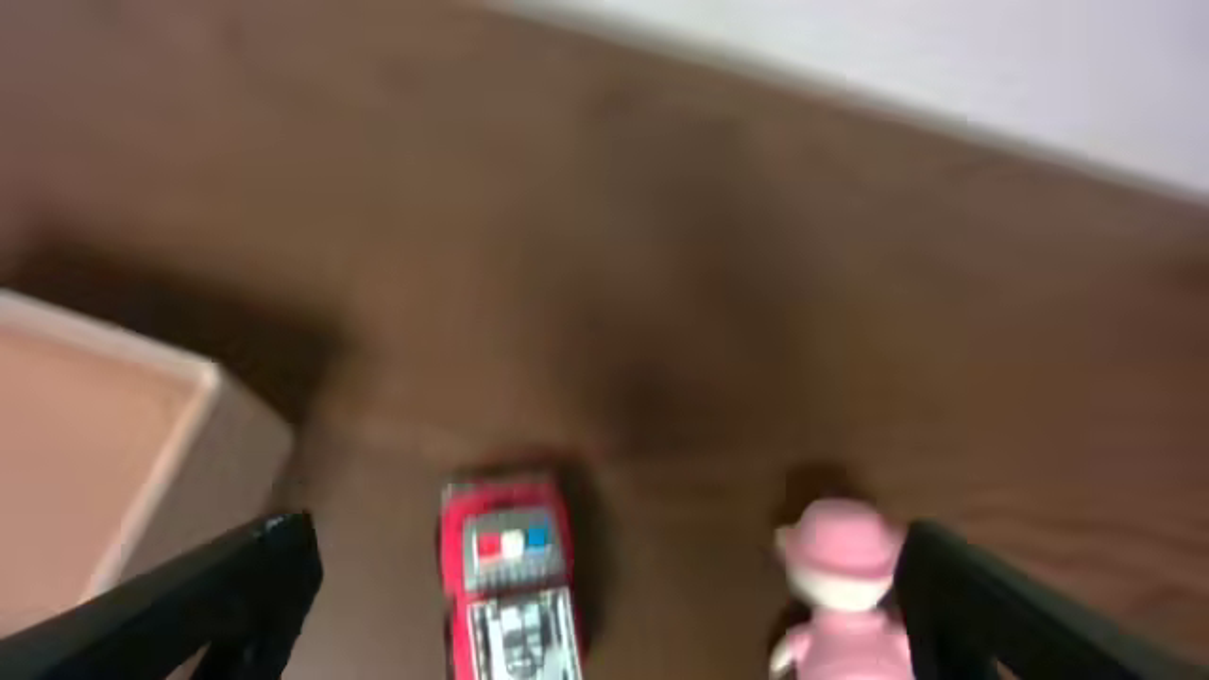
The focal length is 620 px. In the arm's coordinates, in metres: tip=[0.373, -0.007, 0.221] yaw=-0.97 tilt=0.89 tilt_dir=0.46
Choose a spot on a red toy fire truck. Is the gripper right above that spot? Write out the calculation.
Red toy fire truck: pixel (505, 531)
Going straight down, the gripper lands at: (530, 602)
Error right in the image ≈ -0.011 m
Error up in the image ≈ 0.027 m
Image right, in the arm's axes = (cos(yaw), sin(yaw)) = (cos(-0.97), sin(-0.97)) = (0.565, -0.825)
Image up, in the arm's axes = (-sin(yaw), cos(yaw)) = (0.825, 0.565)
Move = error right * image right + error up * image up = -0.011 * (0.565, -0.825) + 0.027 * (0.825, 0.565) = (0.016, 0.024) m
Goal = tip + move = (0.373, -0.007) + (0.016, 0.024) = (0.389, 0.017) m
Distance to move = sqrt(0.016^2 + 0.024^2) = 0.029 m
Lined up (within 0.02 m)? 0.029 >= 0.02, so no
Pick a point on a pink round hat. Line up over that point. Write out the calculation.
Pink round hat: pixel (841, 541)
Going straight down, the gripper lands at: (530, 602)
Error right in the image ≈ 0.150 m
Error up in the image ≈ 0.029 m
Image right, in the arm's axes = (cos(yaw), sin(yaw)) = (cos(-0.97), sin(-0.97)) = (0.565, -0.825)
Image up, in the arm's axes = (-sin(yaw), cos(yaw)) = (0.825, 0.565)
Move = error right * image right + error up * image up = 0.150 * (0.565, -0.825) + 0.029 * (0.825, 0.565) = (0.109, -0.107) m
Goal = tip + move = (0.373, -0.007) + (0.109, -0.107) = (0.482, -0.114) m
Distance to move = sqrt(0.109^2 + (-0.107)^2) = 0.153 m
Lined up to begin with (within 0.02 m)? 0.153 >= 0.02, so no
